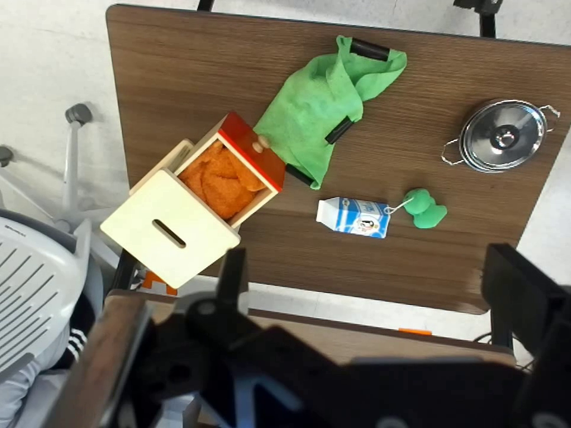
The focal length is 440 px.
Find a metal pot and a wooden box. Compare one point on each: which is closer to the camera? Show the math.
Metal pot: at (506, 128), depth ≈ 56.9 cm
Wooden box: at (165, 226), depth ≈ 65.5 cm
Comparison: 56.9 < 65.5
Answer: metal pot
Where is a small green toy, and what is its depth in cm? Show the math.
Pixel: (419, 204)
Edges: (406, 194), (438, 223)
Apparent span = sqrt((438 - 406)^2 + (223 - 194)^2) = 43 px
Actual span ≈ 6.5 cm
Depth = focal length * actual span / apparent span = 440 * 6.5 / 43 = 66.5 cm
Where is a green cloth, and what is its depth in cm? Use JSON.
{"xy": [342, 79], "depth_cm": 53.5}
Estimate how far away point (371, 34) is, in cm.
55.4
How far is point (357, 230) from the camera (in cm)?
69.9
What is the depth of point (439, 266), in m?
0.731
